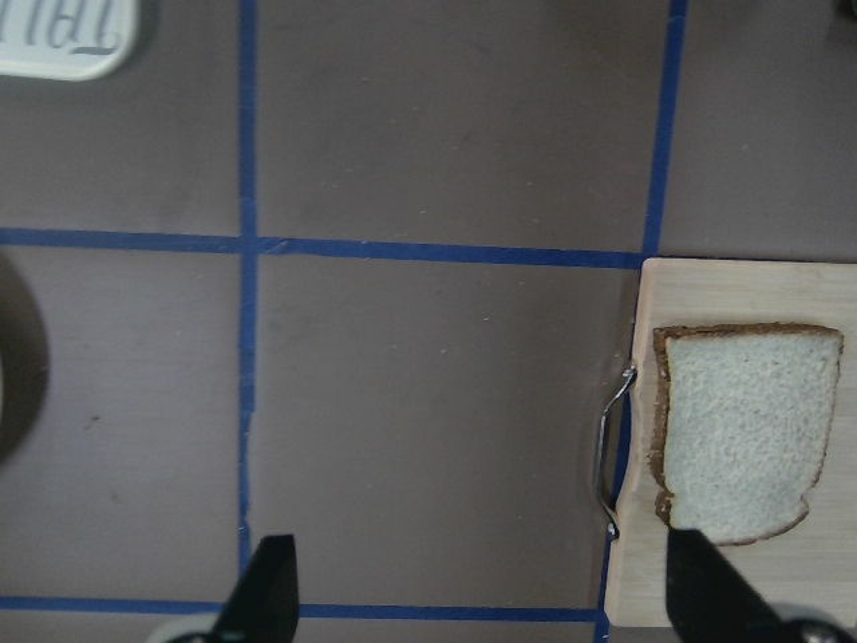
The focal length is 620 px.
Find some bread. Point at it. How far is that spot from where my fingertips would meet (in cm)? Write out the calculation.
Where the fingertips would meet: at (477, 545), depth ≈ 16.0 cm
Bread: at (745, 389), depth ≈ 36.3 cm
Ahead = object depth − fingertip depth = 36.3 − 16.0 = 20.3 cm
Right of the fingertips ≈ 17.1 cm
Down from the fingertips ≈ -1.8 cm
Straight-line distance = √(ahead² + right² + down²) = √(20.3² + 17.1² + (-1.8)²) = 26.6 cm
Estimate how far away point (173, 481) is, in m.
0.39
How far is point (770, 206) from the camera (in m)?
0.37
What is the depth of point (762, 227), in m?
0.37
